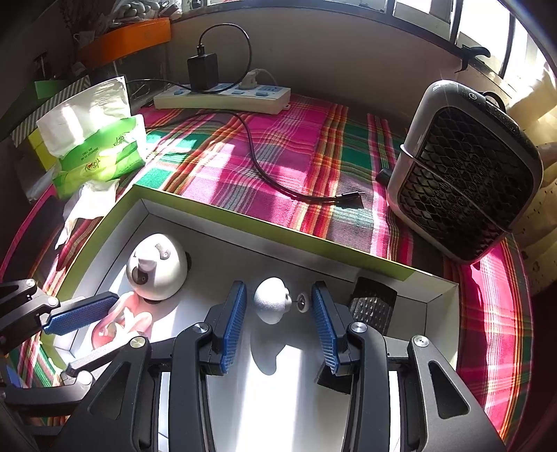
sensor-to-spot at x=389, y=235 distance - 160 millimetres
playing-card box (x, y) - not in frame
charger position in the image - x=203, y=72
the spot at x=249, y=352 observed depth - 109 millimetres
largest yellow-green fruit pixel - can't see any largest yellow-green fruit
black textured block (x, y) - x=374, y=304
